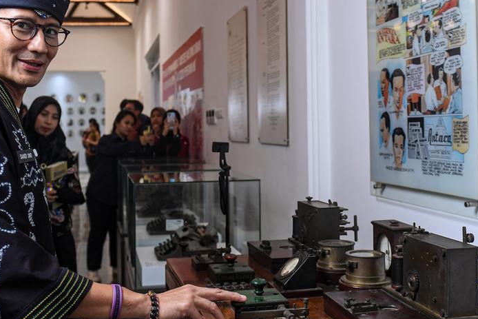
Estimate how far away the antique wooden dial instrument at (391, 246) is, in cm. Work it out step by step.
Edge pixels: (393, 219), (393, 280)
Actual span: about 18.3 cm
Span in the image = 280 - 219 = 61 px
Focal length: about 560 px
Depth = focal length * actual span / span in the image = 560 * 18.3 / 61 = 168.0 cm
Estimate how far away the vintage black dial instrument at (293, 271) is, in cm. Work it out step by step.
Edge pixels: (273, 277), (317, 276)
Actual span: about 13.1 cm
Span in the image = sqrt((317 - 273)^2 + (277 - 276)^2) = 44 px
Depth = focal length * actual span / span in the image = 560 * 13.1 / 44 = 166.7 cm
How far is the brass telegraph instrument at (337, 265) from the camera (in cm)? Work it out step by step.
Edge pixels: (335, 239), (335, 284)
Actual span: about 14.3 cm
Span in the image = 284 - 239 = 45 px
Depth = focal length * actual span / span in the image = 560 * 14.3 / 45 = 178.0 cm
